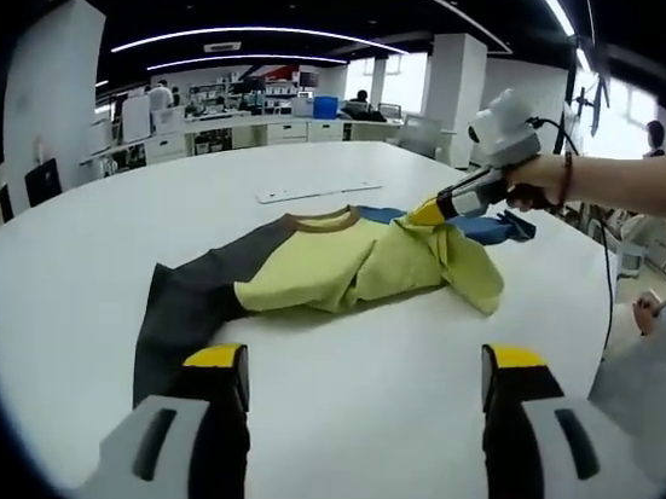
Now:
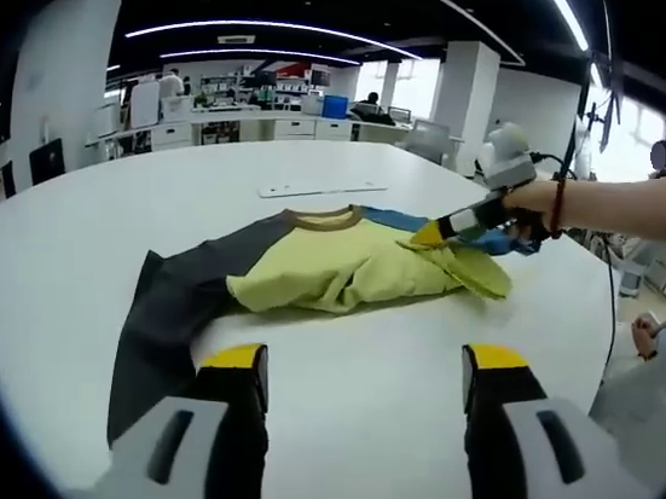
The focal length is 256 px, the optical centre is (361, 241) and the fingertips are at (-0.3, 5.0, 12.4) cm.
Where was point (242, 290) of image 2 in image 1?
[249, 295]
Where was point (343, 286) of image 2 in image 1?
[347, 286]
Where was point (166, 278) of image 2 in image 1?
[175, 288]
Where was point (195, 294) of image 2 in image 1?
[204, 301]
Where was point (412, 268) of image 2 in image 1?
[412, 264]
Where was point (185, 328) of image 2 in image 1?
[196, 334]
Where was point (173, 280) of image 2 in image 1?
[182, 290]
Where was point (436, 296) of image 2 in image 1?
[435, 288]
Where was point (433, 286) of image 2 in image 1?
[432, 279]
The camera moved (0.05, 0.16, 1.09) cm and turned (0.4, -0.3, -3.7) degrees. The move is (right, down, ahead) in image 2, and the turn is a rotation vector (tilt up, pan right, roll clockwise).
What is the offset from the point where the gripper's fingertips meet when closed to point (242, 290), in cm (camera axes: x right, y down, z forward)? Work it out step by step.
Same point in image 1: (249, 295)
Lens distortion: small
With the camera's turn undone = (249, 295) rotated by (-0.4, 0.3, 3.7) degrees = (247, 289)
Parallax in x = 247 − 242 = 5 px, too small to triangulate
Estimated depth ≈ 20.5 cm
Right of the camera ≈ -10.5 cm
Down from the camera ≈ 4.4 cm
From the fingertips = (right, down, depth) − fingertips = (-10.5, 4.4, 20.5) − (-0.3, 5.0, 12.4) = (-10.2, -0.6, 8.1) cm
Would closing now pinch that exact spot? no
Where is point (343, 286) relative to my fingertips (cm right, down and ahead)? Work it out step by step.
Same point in image 1: (347, 286)
Lens distortion: small
With the camera's turn undone = (347, 286) rotated by (-0.4, 0.3, 3.7) degrees = (345, 287)
Parallax in x = 345 − 343 = 2 px, too small to triangulate
Estimated depth ≈ 25.3 cm
Right of the camera ≈ -1.8 cm
Down from the camera ≈ 4.6 cm
From the fingertips = (right, down, depth) − fingertips = (-1.8, 4.6, 25.3) − (-0.3, 5.0, 12.4) = (-1.5, -0.4, 12.9) cm
Would closing now pinch that exact spot? no
